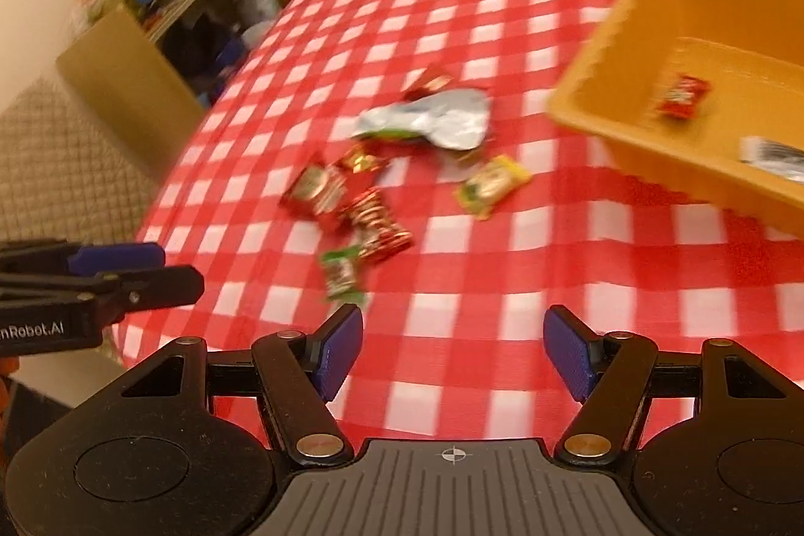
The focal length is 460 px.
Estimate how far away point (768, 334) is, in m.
0.186
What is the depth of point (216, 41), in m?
1.163
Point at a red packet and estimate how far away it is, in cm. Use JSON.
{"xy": [315, 189], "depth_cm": 31.1}
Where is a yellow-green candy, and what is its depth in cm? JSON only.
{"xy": [492, 184], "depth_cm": 28.5}
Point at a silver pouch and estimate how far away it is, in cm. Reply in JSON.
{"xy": [432, 118], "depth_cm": 31.9}
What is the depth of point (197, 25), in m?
1.147
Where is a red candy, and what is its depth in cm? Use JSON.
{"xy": [682, 95], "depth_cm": 27.0}
